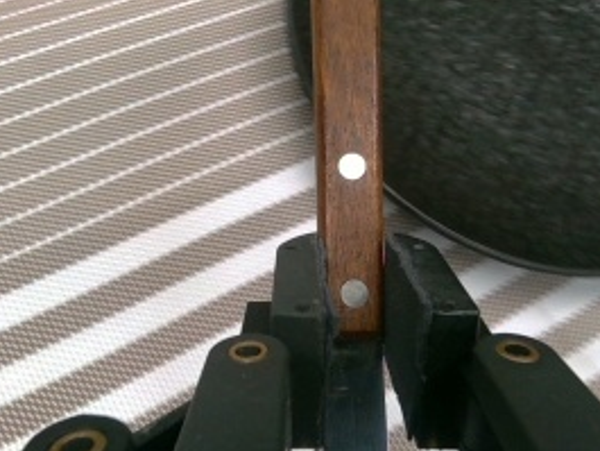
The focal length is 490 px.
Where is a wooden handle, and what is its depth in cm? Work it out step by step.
Pixel: (340, 118)
Opposite edges: (319, 167), (382, 166)
Size in the image = √((382 − 319)² + (167 − 166)²) = 63 px
Real size ≈ 1.3 cm
Distance = focal length × real size ÷ size in the image = 490 × 1.3 ÷ 63 = 10.1 cm
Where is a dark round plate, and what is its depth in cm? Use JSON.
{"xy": [578, 107], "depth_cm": 20.8}
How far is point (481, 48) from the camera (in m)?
0.21
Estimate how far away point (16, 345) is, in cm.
15.8
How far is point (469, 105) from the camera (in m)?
0.20
